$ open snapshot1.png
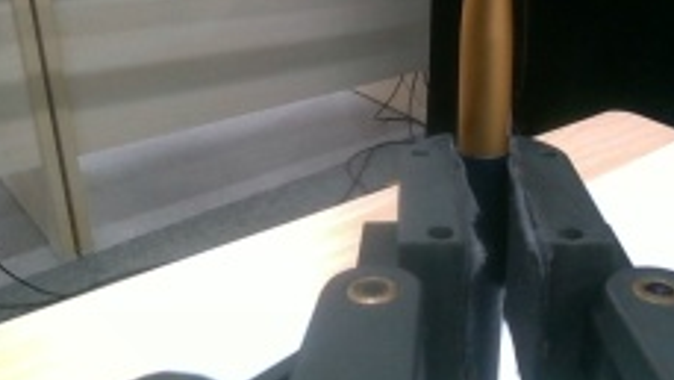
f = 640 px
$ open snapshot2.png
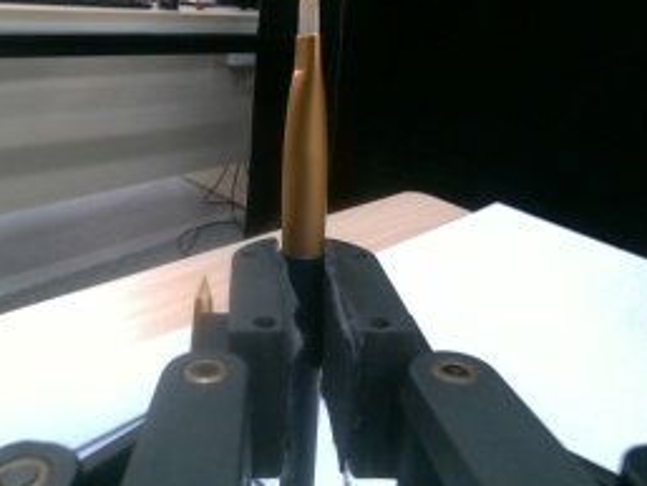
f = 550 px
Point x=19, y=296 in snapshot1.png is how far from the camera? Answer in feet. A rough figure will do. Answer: 5 feet
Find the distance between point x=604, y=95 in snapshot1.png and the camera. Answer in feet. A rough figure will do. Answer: 5 feet
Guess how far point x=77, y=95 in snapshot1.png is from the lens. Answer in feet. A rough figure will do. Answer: 4 feet
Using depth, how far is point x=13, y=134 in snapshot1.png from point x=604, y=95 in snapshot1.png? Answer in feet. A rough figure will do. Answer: 4 feet
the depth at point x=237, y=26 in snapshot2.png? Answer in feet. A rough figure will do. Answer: 5 feet
